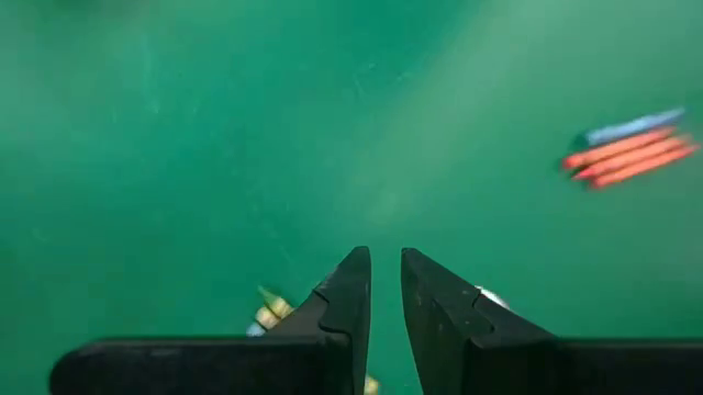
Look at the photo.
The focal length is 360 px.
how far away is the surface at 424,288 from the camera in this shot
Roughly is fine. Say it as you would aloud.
Eighty millimetres.
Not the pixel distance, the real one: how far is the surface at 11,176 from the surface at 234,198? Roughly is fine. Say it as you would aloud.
One hundred fourteen millimetres.
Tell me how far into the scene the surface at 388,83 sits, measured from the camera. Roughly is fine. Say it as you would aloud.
Two hundred twenty-six millimetres.
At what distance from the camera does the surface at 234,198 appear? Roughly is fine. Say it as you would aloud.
Two hundred six millimetres.
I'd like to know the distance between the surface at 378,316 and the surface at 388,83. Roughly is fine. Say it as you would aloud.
One hundred forty-five millimetres.
